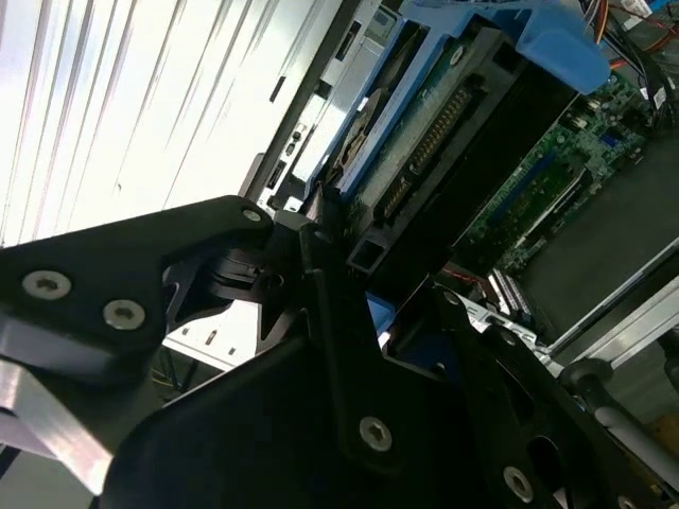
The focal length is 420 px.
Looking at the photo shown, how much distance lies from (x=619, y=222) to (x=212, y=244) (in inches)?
18.35

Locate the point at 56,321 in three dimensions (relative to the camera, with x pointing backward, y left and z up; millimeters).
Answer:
(-61, 41, -10)

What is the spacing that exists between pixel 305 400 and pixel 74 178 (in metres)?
0.58

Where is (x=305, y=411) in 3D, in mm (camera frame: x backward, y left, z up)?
(-70, 5, -26)

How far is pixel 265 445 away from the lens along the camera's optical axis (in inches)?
2.44

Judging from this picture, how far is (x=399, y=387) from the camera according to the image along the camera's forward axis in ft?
0.27

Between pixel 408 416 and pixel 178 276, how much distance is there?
56 mm

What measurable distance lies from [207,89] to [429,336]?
1.447 ft

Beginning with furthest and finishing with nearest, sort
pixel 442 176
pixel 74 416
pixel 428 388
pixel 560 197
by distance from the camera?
pixel 560 197
pixel 442 176
pixel 428 388
pixel 74 416

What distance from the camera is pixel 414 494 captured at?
6.3 cm

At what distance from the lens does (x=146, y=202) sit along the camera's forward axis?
542 mm

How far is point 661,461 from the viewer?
0.59 meters

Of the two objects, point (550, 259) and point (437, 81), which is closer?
point (437, 81)

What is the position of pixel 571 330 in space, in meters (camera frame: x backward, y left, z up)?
(-0.407, -0.228, -0.076)

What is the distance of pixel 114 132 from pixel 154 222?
19.08 inches

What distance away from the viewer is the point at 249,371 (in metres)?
0.07

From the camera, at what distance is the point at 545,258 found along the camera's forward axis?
518 millimetres

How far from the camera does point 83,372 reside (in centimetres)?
6.3

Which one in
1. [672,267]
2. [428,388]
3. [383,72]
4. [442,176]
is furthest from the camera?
[672,267]

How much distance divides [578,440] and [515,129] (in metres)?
0.07

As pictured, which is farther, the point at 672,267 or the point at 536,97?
the point at 672,267

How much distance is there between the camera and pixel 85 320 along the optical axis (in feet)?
0.21

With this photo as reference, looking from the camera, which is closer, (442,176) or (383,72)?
(442,176)
